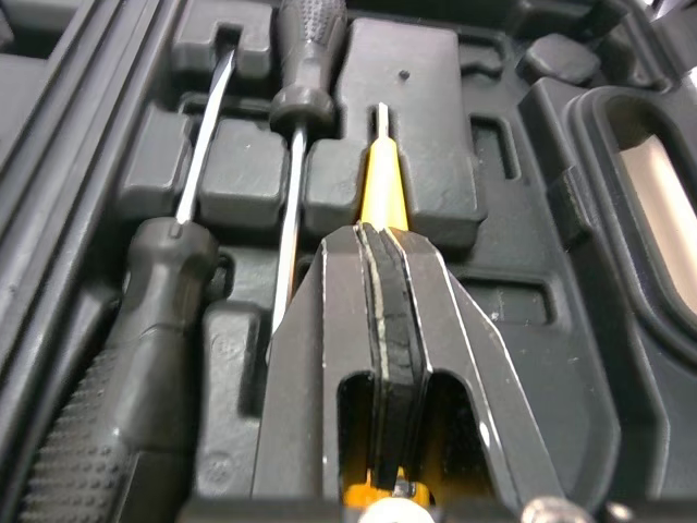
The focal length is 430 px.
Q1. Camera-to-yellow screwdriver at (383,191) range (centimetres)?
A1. 11.1 cm.

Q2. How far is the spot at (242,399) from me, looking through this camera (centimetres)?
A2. 9.3 cm.

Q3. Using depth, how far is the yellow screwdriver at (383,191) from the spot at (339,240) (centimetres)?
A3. 3.6 cm.

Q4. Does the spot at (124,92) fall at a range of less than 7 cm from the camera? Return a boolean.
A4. False

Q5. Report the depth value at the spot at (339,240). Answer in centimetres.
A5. 7.9 cm.

